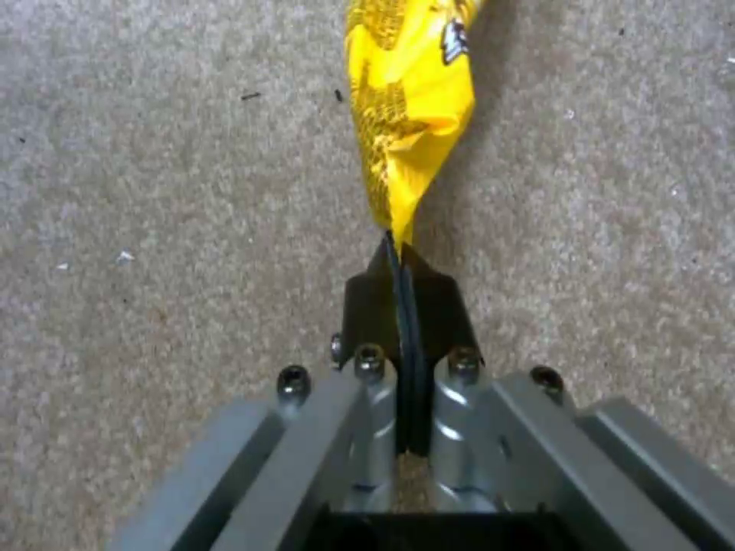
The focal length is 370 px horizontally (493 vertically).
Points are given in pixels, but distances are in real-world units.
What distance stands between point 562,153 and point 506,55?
44 mm

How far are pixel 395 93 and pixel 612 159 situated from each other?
0.10 metres

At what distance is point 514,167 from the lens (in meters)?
0.15

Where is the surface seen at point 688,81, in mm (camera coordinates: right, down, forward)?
(150, -68, 172)

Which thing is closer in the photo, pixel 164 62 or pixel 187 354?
pixel 187 354

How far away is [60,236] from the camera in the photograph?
0.453ft

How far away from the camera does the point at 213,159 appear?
0.15 meters

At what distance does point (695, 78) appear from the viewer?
0.567ft

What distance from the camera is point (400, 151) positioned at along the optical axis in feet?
0.41

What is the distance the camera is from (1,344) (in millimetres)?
127

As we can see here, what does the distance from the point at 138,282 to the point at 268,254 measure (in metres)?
0.05

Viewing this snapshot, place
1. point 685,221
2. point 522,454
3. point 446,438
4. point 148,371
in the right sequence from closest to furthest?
point 522,454
point 446,438
point 148,371
point 685,221

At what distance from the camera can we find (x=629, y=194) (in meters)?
0.15

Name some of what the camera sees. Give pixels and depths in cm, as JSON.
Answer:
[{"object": "wrapper", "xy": [405, 99], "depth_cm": 12.7}]

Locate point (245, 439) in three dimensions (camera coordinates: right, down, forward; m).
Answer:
(-0.023, 0.023, 0.070)

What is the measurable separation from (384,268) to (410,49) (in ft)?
0.19

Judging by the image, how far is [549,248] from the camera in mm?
146

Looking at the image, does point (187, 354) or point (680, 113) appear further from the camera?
point (680, 113)
